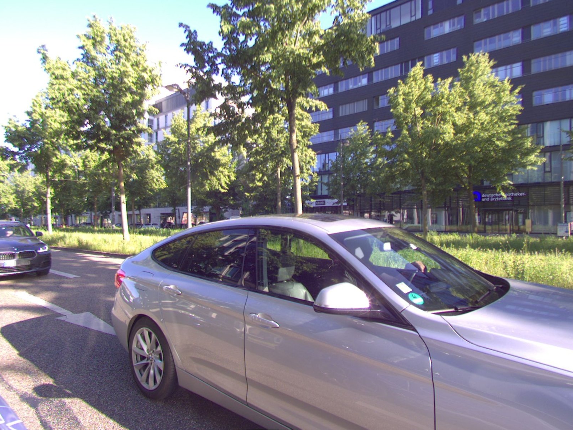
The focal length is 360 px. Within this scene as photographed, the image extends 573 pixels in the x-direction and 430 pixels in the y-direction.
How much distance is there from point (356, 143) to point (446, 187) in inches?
380

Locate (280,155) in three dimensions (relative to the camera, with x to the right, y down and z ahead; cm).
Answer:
(-43, -385, 2384)

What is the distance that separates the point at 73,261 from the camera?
42.1 ft

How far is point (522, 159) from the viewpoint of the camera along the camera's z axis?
93.7ft

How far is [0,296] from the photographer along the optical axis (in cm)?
685

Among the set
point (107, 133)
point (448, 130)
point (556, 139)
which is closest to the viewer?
point (107, 133)

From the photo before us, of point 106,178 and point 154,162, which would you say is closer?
point 154,162

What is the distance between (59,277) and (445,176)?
1028 inches

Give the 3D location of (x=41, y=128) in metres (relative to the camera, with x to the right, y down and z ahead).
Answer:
(-15.50, -5.29, 21.75)

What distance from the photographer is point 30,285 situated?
8216mm

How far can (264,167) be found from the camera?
27.2 meters

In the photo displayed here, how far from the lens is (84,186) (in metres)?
45.3

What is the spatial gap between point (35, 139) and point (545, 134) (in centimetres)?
4466

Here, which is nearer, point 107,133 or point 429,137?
point 107,133

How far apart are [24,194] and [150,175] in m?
38.3

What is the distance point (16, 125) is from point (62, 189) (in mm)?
30777

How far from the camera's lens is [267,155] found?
23596 mm

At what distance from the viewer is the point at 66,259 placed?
45.3 ft

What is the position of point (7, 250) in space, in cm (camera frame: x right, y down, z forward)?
(-705, 87, 868)

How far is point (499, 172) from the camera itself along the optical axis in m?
28.3

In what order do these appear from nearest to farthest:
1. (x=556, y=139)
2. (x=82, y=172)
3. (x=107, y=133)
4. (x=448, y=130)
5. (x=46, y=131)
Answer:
(x=107, y=133) < (x=448, y=130) < (x=46, y=131) < (x=556, y=139) < (x=82, y=172)

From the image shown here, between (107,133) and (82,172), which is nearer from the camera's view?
(107,133)

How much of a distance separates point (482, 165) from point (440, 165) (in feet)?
9.35
